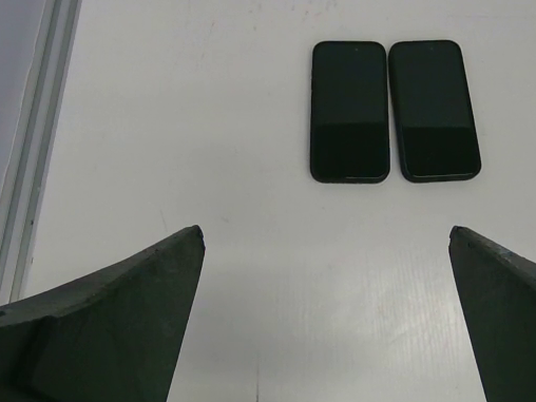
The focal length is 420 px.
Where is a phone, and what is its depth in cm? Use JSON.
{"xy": [439, 150], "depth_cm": 39.5}
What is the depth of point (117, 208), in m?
0.383
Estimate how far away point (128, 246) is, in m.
0.373
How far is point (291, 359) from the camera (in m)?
0.349
